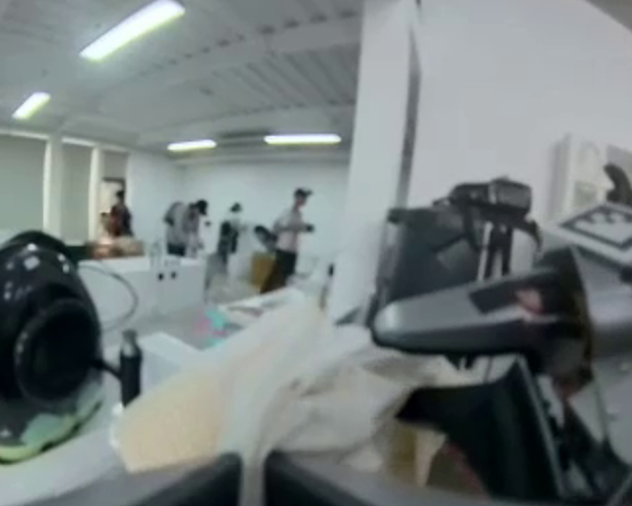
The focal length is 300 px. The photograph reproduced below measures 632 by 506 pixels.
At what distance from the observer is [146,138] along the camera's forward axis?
193.73 inches

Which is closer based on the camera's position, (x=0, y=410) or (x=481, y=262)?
(x=0, y=410)

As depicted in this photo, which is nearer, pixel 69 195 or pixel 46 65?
pixel 46 65

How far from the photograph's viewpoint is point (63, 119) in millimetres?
3669

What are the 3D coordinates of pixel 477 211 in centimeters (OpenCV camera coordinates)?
(61.7, -16.9, 113.0)

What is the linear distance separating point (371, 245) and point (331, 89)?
2.77 metres

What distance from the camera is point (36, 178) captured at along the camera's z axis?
3648mm

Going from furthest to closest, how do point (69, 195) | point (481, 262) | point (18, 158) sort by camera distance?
point (69, 195) → point (18, 158) → point (481, 262)

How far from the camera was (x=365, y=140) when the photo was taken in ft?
5.58

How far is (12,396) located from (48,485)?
155mm

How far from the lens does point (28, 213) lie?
3.55 metres

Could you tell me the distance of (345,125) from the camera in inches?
179.83

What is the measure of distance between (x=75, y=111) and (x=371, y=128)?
4.34 meters

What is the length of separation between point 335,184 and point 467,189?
422.9cm

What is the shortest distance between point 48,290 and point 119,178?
6102mm

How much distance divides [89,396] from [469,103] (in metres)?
2.98

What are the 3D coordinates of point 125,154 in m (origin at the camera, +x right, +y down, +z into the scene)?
(-3.700, -2.150, 5.156)

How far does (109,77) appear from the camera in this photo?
2940 mm

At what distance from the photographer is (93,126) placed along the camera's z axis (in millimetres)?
4202

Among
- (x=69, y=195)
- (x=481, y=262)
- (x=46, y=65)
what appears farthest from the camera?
(x=69, y=195)

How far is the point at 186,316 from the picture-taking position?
312.4 cm

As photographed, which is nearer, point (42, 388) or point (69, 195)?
point (42, 388)

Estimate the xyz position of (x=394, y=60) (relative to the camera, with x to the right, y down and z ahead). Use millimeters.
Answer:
(493, -1131, 1674)
